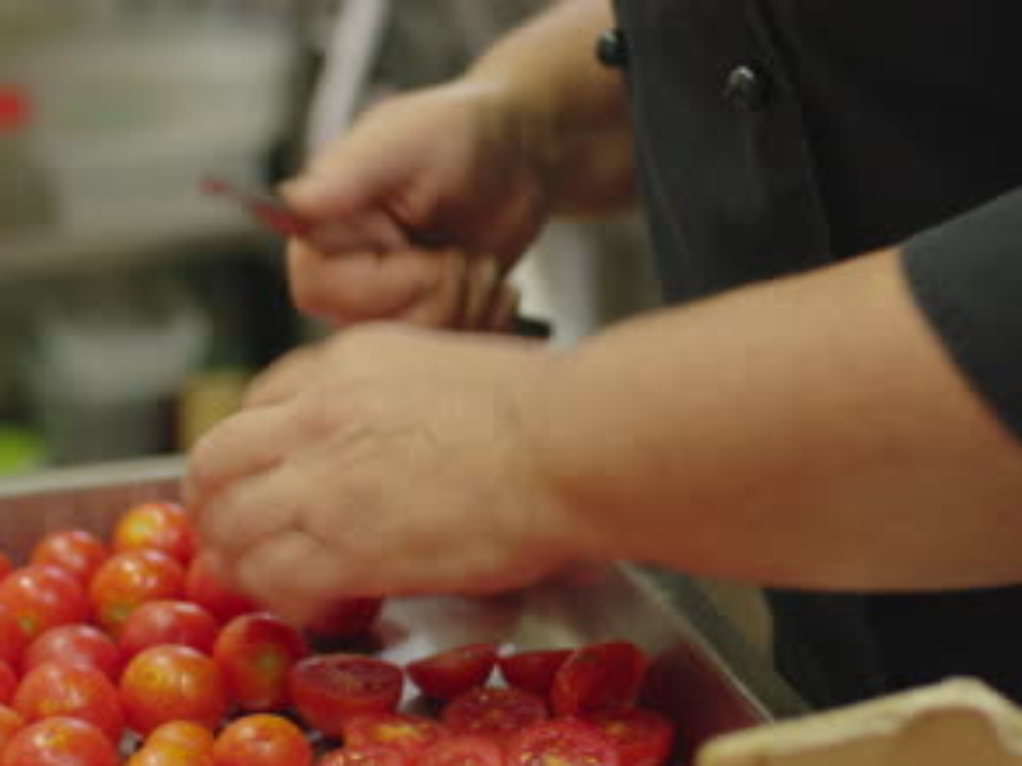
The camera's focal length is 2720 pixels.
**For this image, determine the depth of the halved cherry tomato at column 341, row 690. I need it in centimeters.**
about 75.9cm

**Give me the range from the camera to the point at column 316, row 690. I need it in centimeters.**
about 76.0cm

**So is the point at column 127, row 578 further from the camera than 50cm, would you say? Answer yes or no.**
yes

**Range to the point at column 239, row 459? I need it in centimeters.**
about 68.7cm

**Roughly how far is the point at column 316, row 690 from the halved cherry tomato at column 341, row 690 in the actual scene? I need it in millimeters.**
about 7mm

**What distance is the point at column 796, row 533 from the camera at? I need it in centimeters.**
about 60.7cm

